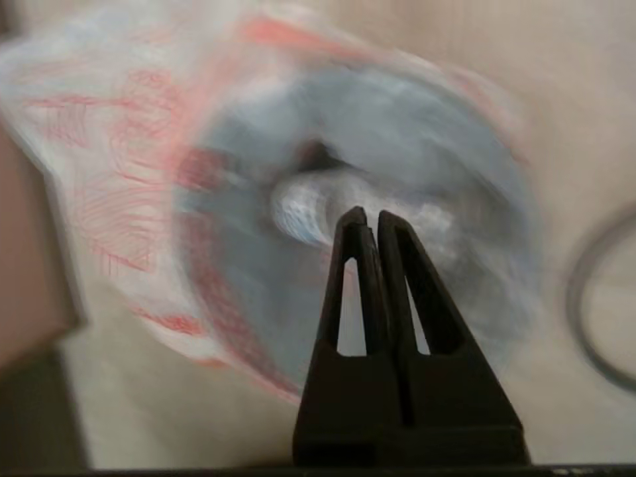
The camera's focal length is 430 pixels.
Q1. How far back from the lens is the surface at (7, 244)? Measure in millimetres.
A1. approximately 643 millimetres

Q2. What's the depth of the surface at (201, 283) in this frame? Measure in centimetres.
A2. approximately 33.8 centimetres

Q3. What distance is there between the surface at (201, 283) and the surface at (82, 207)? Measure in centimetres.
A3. approximately 34.5 centimetres

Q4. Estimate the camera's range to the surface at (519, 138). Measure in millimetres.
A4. approximately 465 millimetres

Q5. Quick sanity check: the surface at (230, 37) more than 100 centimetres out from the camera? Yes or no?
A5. no

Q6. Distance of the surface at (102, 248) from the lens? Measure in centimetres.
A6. approximately 58.9 centimetres

